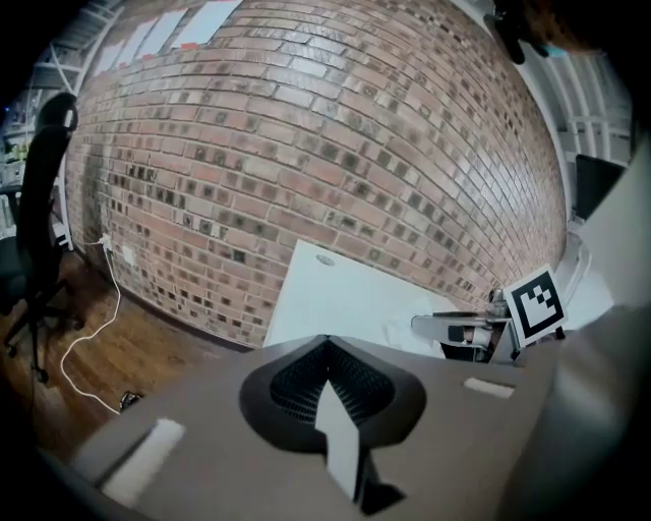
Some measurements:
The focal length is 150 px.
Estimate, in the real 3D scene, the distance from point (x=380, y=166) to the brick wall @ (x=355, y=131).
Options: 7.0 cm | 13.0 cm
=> 13.0 cm
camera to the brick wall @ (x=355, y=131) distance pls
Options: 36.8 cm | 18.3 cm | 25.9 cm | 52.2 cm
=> 36.8 cm
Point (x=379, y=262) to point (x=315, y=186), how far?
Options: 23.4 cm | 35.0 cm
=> 35.0 cm
